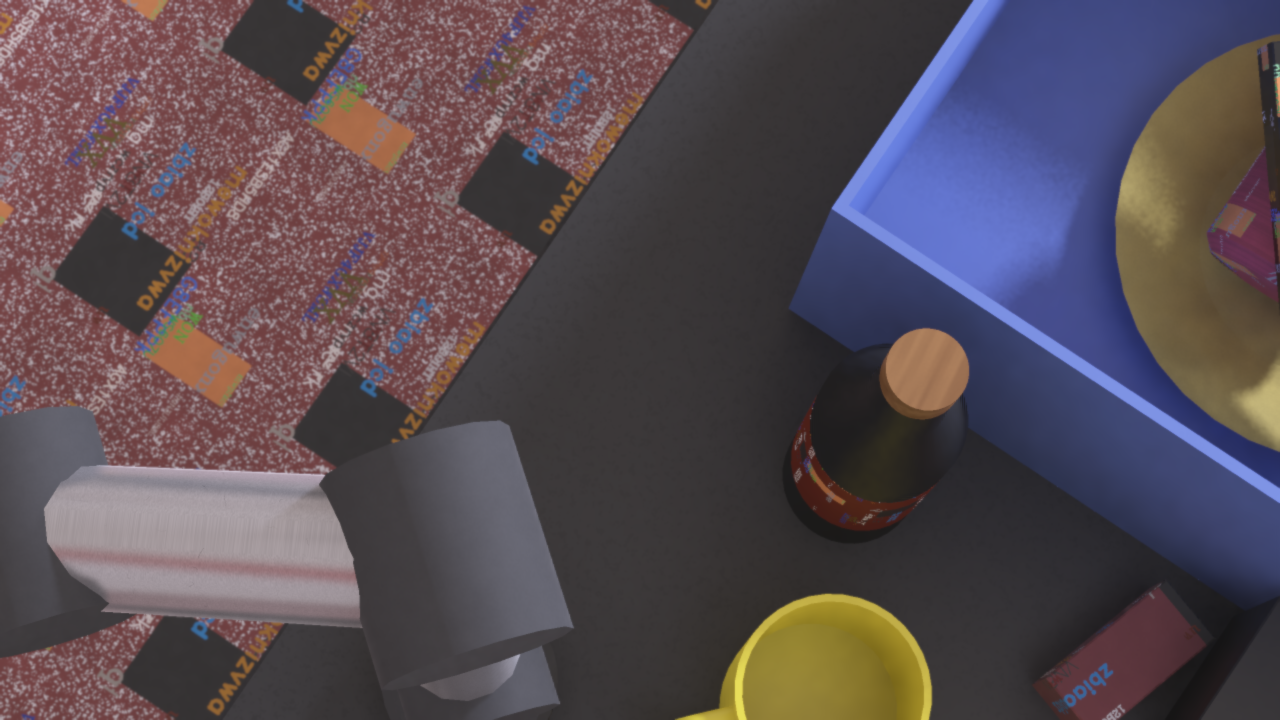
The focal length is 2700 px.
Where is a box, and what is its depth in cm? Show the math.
Location: (1126, 658)
Opposite edges: (1098, 630), (1149, 692)
Apparent span = √((1149 − 1098)² + (692 − 630)²) = 80 px
True span ≈ 3.4 cm
Distance = focal length × true span / apparent span = 2700 × 3.4 / 80 = 114.8 cm
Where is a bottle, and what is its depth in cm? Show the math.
Location: (878, 436)
Opposite edges: (824, 382), (936, 483)
Apparent span = √((936 − 824)² + (483 − 382)²) = 151 px
True span ≈ 5.8 cm
Distance = focal length × true span / apparent span = 2700 × 5.8 / 151 = 103.7 cm
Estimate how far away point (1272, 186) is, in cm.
113.5
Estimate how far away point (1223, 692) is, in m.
1.101
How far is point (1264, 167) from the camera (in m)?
1.165
